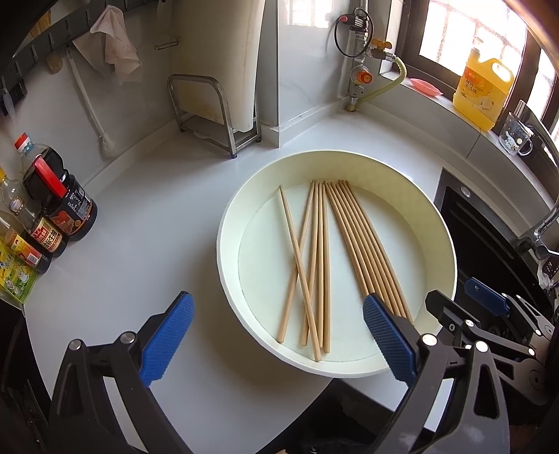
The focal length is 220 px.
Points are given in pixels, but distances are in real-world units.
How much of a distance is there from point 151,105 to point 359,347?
23.75 inches

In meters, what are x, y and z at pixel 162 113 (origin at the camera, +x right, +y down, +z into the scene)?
(-0.285, -0.296, 0.407)

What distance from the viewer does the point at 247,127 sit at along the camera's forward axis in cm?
33.4

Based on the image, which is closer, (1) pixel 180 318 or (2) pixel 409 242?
(1) pixel 180 318

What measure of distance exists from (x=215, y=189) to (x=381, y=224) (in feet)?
0.925

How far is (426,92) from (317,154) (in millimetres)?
431

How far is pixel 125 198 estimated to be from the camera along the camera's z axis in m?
0.360

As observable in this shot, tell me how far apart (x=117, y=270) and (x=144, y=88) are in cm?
39.0

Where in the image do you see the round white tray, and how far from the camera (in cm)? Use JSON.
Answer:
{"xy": [231, 217], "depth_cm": 24.2}

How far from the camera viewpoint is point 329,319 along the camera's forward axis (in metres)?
0.223

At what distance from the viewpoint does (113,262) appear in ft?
0.935

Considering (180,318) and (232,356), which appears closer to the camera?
(180,318)

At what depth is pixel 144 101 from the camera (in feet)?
1.139

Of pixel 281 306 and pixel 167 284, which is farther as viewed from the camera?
pixel 167 284

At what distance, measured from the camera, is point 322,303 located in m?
0.231

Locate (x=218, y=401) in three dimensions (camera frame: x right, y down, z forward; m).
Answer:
(-0.073, 0.202, 0.193)

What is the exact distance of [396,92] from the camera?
415mm

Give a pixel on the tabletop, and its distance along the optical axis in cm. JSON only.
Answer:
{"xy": [147, 210], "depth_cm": 34.2}

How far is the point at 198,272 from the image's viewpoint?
0.282m
